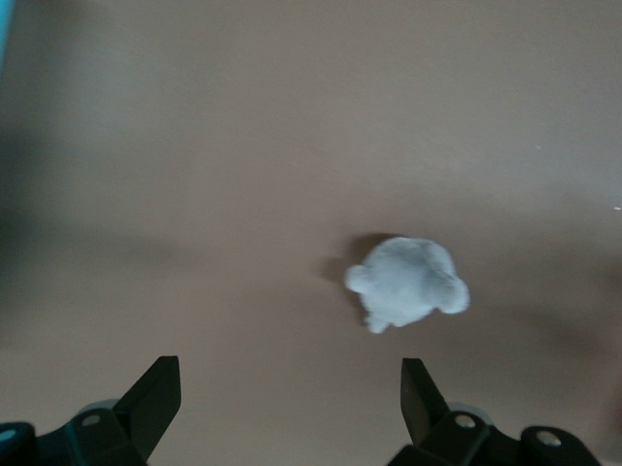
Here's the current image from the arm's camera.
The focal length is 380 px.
To be in line with the plush toy @ x=406, y=279, the fingertips should slide 93 millimeters right.
The fingertips would draw level with the plush toy @ x=406, y=279 after a forward move of 173 millimeters.
Measured in the wrist cam image, the plush toy @ x=406, y=279's vertical distance from the end effector's aim line is 10 millimeters up.
